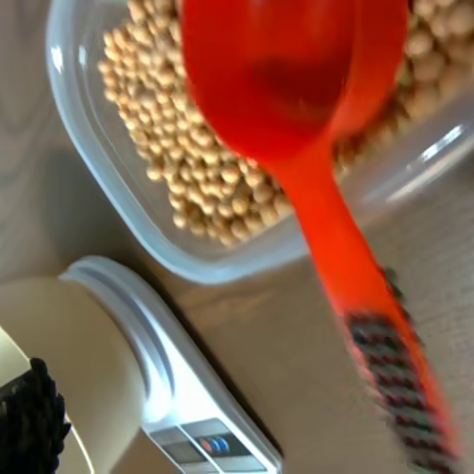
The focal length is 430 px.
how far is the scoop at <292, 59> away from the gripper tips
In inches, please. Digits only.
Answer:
3.6
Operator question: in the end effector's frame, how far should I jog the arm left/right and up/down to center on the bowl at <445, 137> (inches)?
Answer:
1.7 right, 2.0 up
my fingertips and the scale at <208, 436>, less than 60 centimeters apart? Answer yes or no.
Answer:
yes
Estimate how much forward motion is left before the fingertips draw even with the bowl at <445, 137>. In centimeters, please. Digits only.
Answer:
2.6
